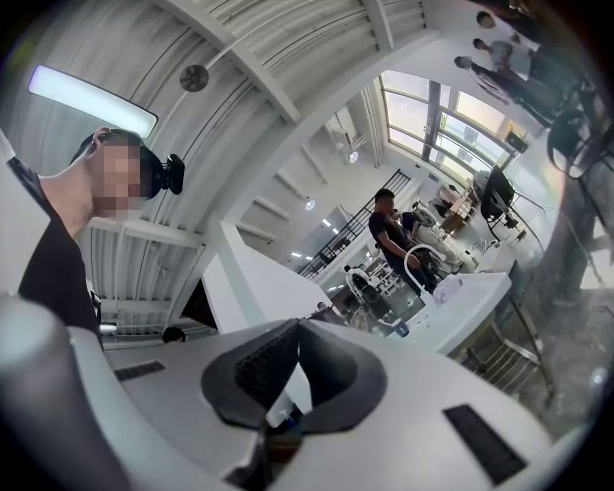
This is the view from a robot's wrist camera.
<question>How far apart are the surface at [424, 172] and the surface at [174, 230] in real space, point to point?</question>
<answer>about 7.75 metres</answer>
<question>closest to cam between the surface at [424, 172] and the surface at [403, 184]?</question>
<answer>the surface at [424, 172]</answer>
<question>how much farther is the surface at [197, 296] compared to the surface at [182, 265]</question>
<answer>about 0.47 metres</answer>
